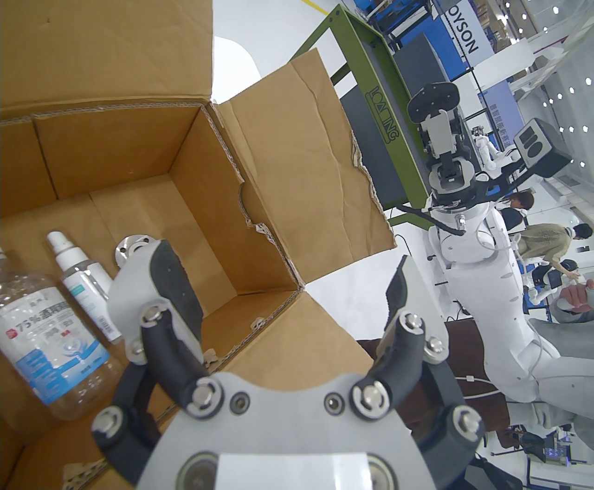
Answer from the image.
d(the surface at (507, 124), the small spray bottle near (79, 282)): 5539 millimeters
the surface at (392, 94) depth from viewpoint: 793 millimeters
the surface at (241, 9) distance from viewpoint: 1583 millimeters
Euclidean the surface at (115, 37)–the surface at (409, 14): 4871 millimeters
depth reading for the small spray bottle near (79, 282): 223 millimeters
